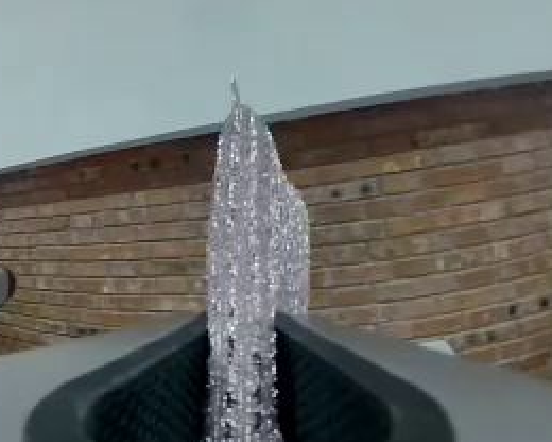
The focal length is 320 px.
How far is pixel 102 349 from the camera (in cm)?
7.3

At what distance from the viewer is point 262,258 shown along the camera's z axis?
10.2 centimetres

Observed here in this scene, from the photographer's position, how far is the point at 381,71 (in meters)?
0.73

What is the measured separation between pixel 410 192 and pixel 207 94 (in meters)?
0.62

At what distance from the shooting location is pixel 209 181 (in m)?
0.96

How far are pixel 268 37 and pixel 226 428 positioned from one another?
0.87m

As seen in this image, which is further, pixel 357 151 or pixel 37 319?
pixel 37 319

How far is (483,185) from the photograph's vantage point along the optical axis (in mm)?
835

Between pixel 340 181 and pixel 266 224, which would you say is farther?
pixel 340 181

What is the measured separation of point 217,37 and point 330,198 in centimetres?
55.7

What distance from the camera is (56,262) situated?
3.536ft

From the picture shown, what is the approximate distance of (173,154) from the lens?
977 mm

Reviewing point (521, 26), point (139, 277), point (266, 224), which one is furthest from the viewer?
point (139, 277)

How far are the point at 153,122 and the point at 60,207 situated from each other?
57.5 centimetres

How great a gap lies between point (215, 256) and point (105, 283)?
1.12 m

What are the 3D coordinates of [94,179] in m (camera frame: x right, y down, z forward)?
(-0.644, -0.132, 1.034)

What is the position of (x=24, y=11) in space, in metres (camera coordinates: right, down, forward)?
(-1.040, -0.832, 0.915)

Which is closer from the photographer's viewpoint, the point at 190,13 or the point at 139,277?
the point at 190,13

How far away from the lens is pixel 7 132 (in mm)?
938

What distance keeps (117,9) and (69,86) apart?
0.31 meters

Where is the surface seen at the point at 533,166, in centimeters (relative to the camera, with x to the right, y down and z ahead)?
(75.0, -12.7, 80.6)

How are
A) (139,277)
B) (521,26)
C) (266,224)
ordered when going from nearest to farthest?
(266,224) < (521,26) < (139,277)

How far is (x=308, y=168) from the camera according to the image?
911 mm
